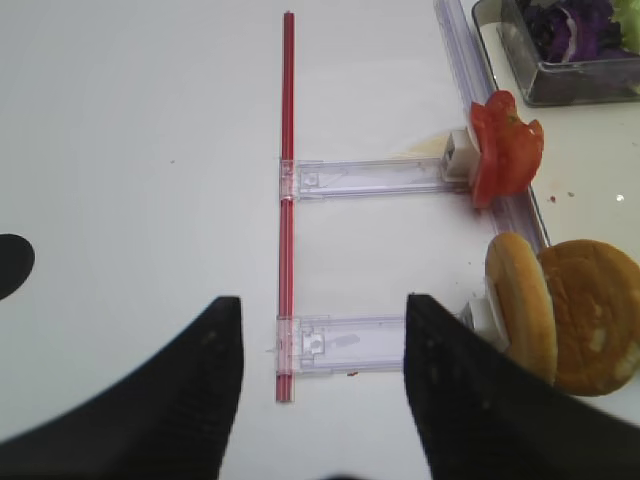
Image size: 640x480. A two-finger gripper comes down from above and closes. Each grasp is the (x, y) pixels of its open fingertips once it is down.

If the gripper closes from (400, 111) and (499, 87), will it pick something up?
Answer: No

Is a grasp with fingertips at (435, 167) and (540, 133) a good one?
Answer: Yes

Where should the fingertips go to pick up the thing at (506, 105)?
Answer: [[430, 151], [547, 141]]

